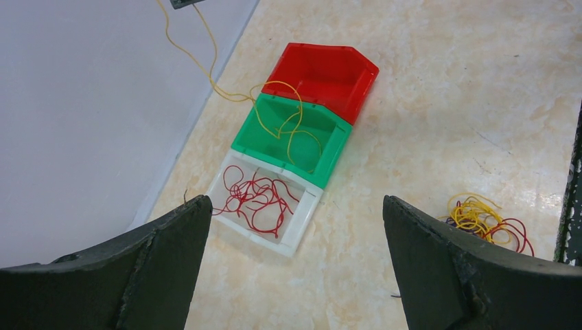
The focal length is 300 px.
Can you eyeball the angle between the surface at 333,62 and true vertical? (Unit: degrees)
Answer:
9
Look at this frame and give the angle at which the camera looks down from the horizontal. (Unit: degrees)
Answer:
55
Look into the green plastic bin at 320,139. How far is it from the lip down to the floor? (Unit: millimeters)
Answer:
76
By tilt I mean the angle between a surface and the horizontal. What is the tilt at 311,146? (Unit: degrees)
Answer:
1
